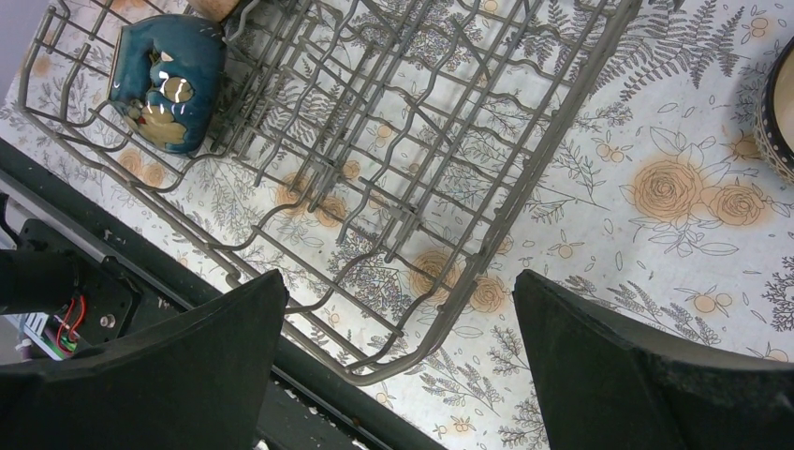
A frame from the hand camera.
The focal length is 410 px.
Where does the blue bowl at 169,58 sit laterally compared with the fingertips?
About 6.8 inches to the left.

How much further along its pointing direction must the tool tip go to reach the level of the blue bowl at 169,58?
Approx. 8.2 inches.

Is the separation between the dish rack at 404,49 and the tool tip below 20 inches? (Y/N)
Y

